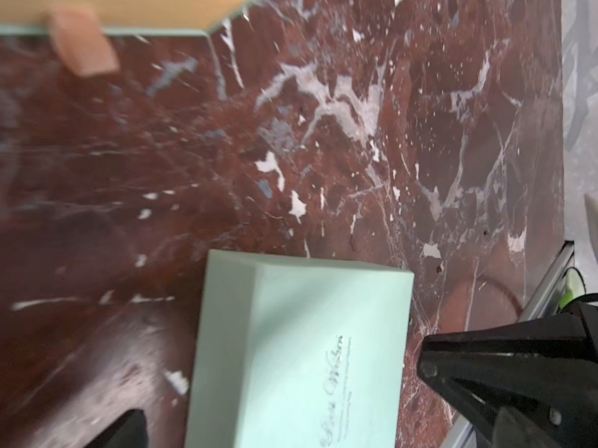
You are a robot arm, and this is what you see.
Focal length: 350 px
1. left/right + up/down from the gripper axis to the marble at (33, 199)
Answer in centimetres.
Left 8.0 centimetres, up 5.1 centimetres.
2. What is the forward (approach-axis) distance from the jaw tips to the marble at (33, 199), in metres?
0.028 metres.
